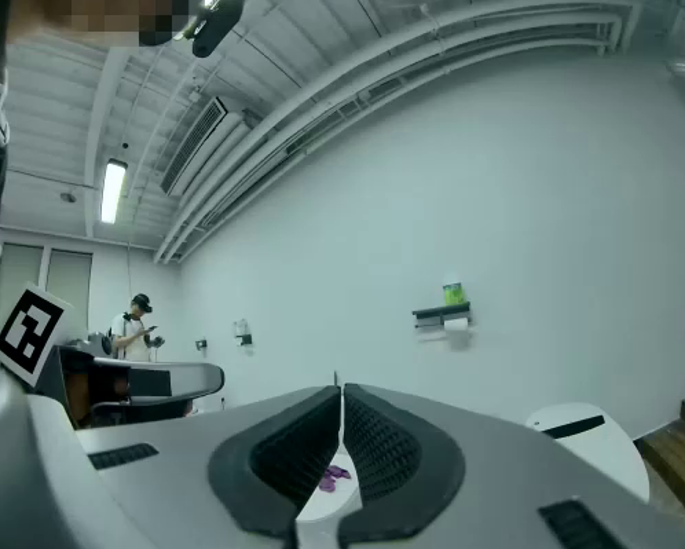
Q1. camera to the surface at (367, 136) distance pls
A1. 1430 millimeters

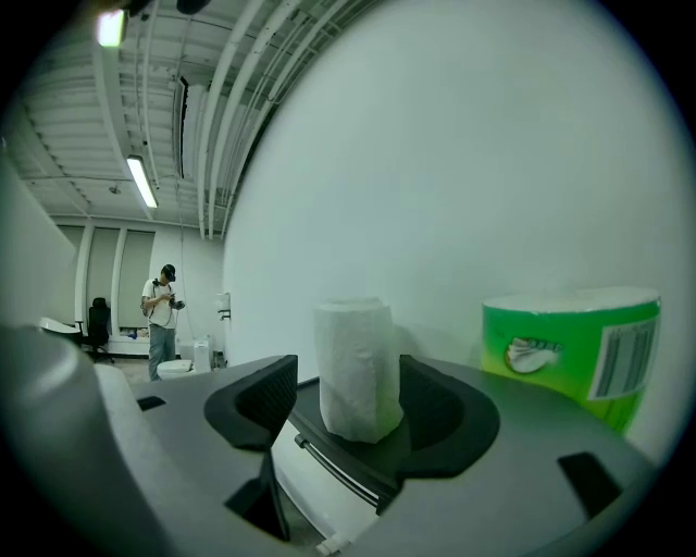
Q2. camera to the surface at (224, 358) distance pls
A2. 2061 millimeters

